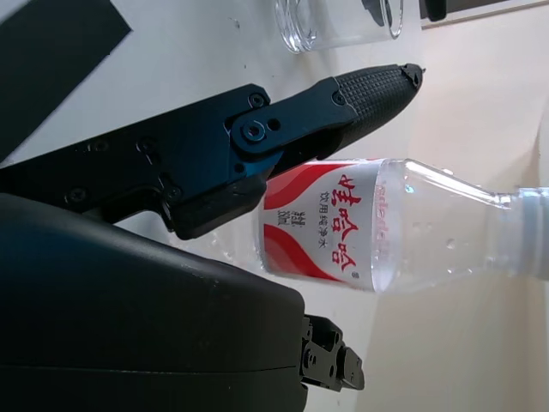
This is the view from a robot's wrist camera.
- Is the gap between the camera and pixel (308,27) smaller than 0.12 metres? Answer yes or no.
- No
